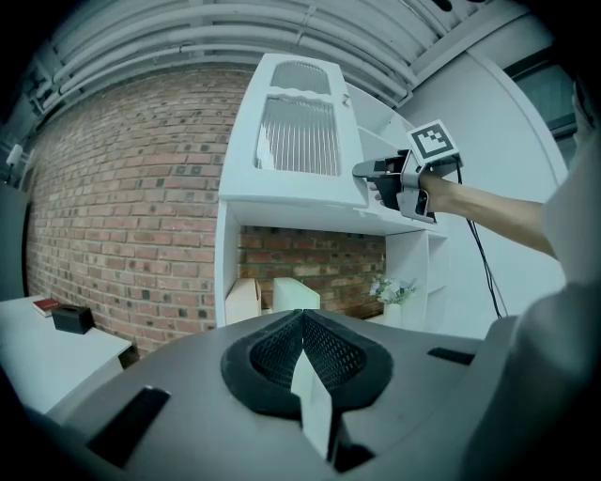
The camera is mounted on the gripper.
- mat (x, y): Mat not found.
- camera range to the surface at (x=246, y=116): 25.2 centimeters.
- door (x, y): (x=296, y=142)
